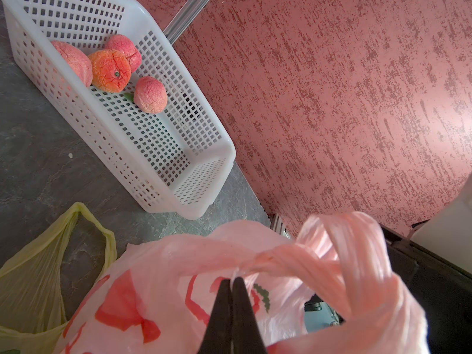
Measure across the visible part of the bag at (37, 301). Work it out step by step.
Physical size ≈ 8.3 cm
Edges: (9, 259), (60, 335)
Size in the image = √((60 − 9)² + (335 − 259)²) = 92 px
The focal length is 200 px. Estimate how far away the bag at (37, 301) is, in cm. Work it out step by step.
Depth = focal length × physical size ÷ size in the image = 200 × 8.3 ÷ 92 = 18.0 cm
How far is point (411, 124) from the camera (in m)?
0.566
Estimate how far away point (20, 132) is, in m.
0.246
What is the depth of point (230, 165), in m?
0.426
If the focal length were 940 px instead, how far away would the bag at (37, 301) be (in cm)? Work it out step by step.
Depth = focal length × physical size ÷ size in the image = 940 × 8.3 ÷ 92 = 84.8 cm
